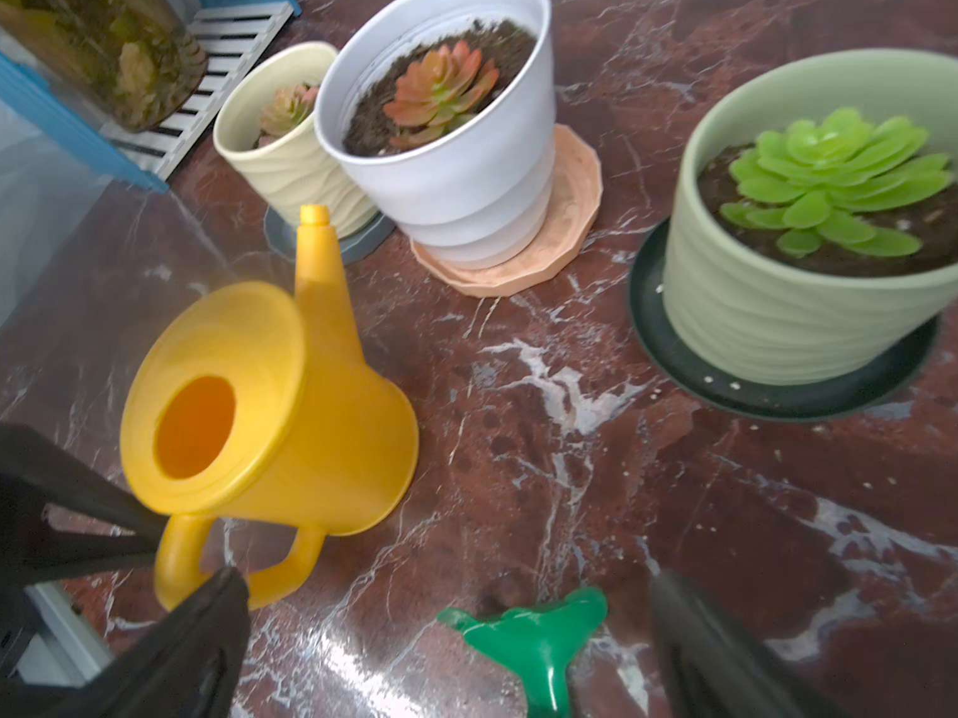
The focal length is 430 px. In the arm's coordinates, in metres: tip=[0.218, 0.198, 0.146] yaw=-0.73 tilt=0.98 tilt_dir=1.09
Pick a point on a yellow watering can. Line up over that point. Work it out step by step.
Yellow watering can: at (265, 430)
Where the gripper would land: (547, 581)
Gap right in the picture ~ -0.080 m
Gap up in the picture ~ 0.047 m
Picture right, in the arm's axes = (cos(yaw), sin(yaw)) = (cos(-0.73), sin(-0.73)) = (0.745, -0.667)
Picture up, in the arm's axes = (-sin(yaw), cos(yaw)) = (0.667, 0.745)
Move = gap right * picture right + gap up * picture up = -0.080 * (0.745, -0.667) + 0.047 * (0.667, 0.745) = (-0.028, 0.088) m
New position = tip + move = (0.218, 0.198) + (-0.028, 0.088) = (0.190, 0.286) m
Length of the move = sqrt((-0.028)**2 + 0.088**2) = 0.092 m
Lined up to begin with (within 0.02 m)? 0.092 >= 0.02, so no
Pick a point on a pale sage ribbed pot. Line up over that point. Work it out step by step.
Pale sage ribbed pot: at (777, 323)
Where the gripper would land: (547, 581)
Gap right in the picture ~ 0.105 m
Gap up in the picture ~ 0.083 m
Picture right, in the arm's axes = (cos(yaw), sin(yaw)) = (cos(-0.73), sin(-0.73)) = (0.745, -0.667)
Picture up, in the arm's axes = (-sin(yaw), cos(yaw)) = (0.667, 0.745)
Move = gap right * picture right + gap up * picture up = 0.105 * (0.745, -0.667) + 0.083 * (0.667, 0.745) = (0.134, -0.008) m
New position = tip + move = (0.218, 0.198) + (0.134, -0.008) = (0.352, 0.190) m
Length of the move = sqrt(0.134**2 + (-0.008)**2) = 0.134 m
Lined up to begin with (within 0.02 m)? 0.134 >= 0.02, so no
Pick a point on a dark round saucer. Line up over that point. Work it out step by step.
Dark round saucer: at (828, 399)
Where the gripper would land: (547, 581)
Gap right in the picture ~ 0.136 m
Gap up in the picture ~ 0.070 m
Picture right, in the arm's axes = (cos(yaw), sin(yaw)) = (cos(-0.73), sin(-0.73)) = (0.745, -0.667)
Picture up, in the arm's axes = (-sin(yaw), cos(yaw)) = (0.667, 0.745)
Move = gap right * picture right + gap up * picture up = 0.136 * (0.745, -0.667) + 0.070 * (0.667, 0.745) = (0.148, -0.039) m
New position = tip + move = (0.218, 0.198) + (0.148, -0.039) = (0.366, 0.159) m
Length of the move = sqrt(0.148**2 + (-0.039)**2) = 0.153 m
Lined up to begin with (within 0.02 m)? 0.153 >= 0.02, so no
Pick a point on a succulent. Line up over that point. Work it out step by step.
Succulent: at (832, 171)
Where the gripper would land: (547, 581)
Gap right in the picture ~ 0.130 m
Gap up in the picture ~ 0.127 m
Picture right, in the arm's axes = (cos(yaw), sin(yaw)) = (cos(-0.73), sin(-0.73)) = (0.745, -0.667)
Picture up, in the arm's axes = (-sin(yaw), cos(yaw)) = (0.667, 0.745)
Move = gap right * picture right + gap up * picture up = 0.130 * (0.745, -0.667) + 0.127 * (0.667, 0.745) = (0.182, 0.008) m
New position = tip + move = (0.218, 0.198) + (0.182, 0.008) = (0.400, 0.206) m
Length of the move = sqrt(0.182**2 + 0.008**2) = 0.182 m
Lined up to begin with (within 0.02 m)? 0.182 >= 0.02, so no
